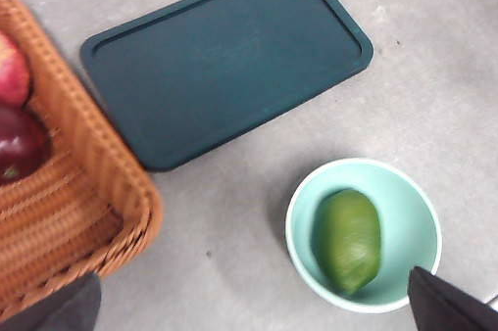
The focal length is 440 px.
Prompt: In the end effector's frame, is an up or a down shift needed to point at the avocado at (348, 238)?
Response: down

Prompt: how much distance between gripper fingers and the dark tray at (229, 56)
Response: 35.9 centimetres

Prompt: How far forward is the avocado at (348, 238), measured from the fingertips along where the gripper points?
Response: 20.1 centimetres

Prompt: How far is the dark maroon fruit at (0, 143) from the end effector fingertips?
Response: 29.3 centimetres

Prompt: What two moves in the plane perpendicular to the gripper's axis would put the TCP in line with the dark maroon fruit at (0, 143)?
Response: left by 19.3 centimetres, then down by 2.5 centimetres

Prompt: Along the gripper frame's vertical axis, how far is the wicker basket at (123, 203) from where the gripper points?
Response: down by 7.5 centimetres

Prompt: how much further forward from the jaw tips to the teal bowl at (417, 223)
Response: 21.8 centimetres

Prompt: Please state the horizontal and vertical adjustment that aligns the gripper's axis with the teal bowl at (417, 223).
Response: right by 12.8 centimetres, then down by 9.2 centimetres

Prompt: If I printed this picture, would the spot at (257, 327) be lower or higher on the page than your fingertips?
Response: lower

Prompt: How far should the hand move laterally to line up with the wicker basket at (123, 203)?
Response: left by 10.8 centimetres

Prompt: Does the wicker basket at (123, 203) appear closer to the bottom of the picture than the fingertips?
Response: no

